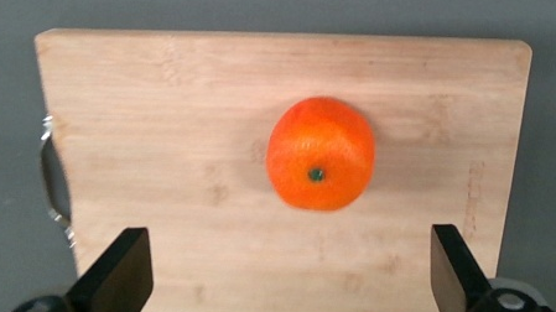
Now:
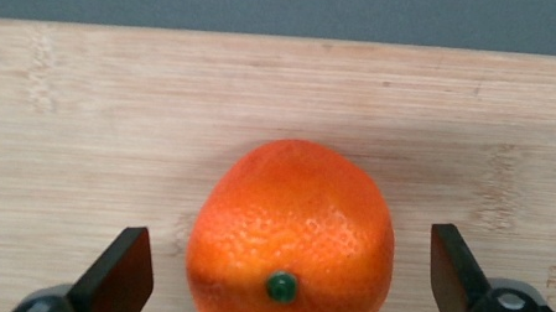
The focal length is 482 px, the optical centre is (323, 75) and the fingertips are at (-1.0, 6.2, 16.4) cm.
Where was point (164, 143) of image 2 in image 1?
[243, 100]
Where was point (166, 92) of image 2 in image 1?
[242, 72]
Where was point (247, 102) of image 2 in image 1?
[290, 75]
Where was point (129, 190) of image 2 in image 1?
[225, 127]
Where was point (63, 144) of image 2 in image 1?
[185, 103]
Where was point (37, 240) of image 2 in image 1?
[174, 156]
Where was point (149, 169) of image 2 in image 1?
[235, 115]
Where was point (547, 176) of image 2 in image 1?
[468, 111]
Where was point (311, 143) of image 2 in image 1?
[328, 97]
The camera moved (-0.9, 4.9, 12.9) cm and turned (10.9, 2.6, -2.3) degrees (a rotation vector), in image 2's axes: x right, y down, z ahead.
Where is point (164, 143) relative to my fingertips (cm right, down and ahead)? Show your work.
Same point in image 1: (243, 100)
Lens distortion: small
Corrected for the turn = (243, 100) rotated by (-10.9, -2.6, 2.3) degrees = (215, 191)
Parallax in x = 215 - 164 = 51 px
Pixels from centre = 215 - 323 = -108 px
Depth = (focal length * move right - pixels from centre * move ahead) / parallax = (482 * (-0.9) - (-108) * 12.9) / 51 = (-433.8 - (-1393.2)) / 51 = 959.4 / 51 = 18.8 cm
Right of the camera = (x - centre x) * depth / focal length = (164 - 323) * 18.8 / 482 = -6.2 cm
Down from the camera = (y - centre y) * depth / focal length = (143 - 75) * 18.8 / 482 = 2.7 cm
From the fingertips = (right, down, depth) - fingertips = (-6.2, 2.7, 18.8) - (-1.0, 6.2, 16.4) = (-5.2, -3.5, 2.4) cm
Between the fingers? no
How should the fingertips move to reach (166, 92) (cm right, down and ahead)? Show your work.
Same point in image 1: (242, 72)
Lens distortion: small
Corrected for the turn = (242, 72) rotated by (-10.9, -2.6, 2.3) degrees = (216, 161)
Parallax in y = 161 - 92 = 69 px
Pixels from centre = 161 - 75 = 86 px
Depth = (focal length * move down - pixels from centre * move ahead) / parallax = (482 * 4.9 - 86 * 12.9) / 69 = (2361.8 - 1109.4) / 69 = 1252.4 / 69 = 18.2 cm
Right of the camera = (x - centre x) * depth / focal length = (166 - 323) * 18.2 / 482 = -5.9 cm
Down from the camera = (y - centre y) * depth / focal length = (92 - 75) * 18.2 / 482 = 0.6 cm
From the fingertips = (right, down, depth) - fingertips = (-5.9, 0.6, 18.2) - (-1.0, 6.2, 16.4) = (-4.9, -5.6, 1.8) cm
Between the fingers? no
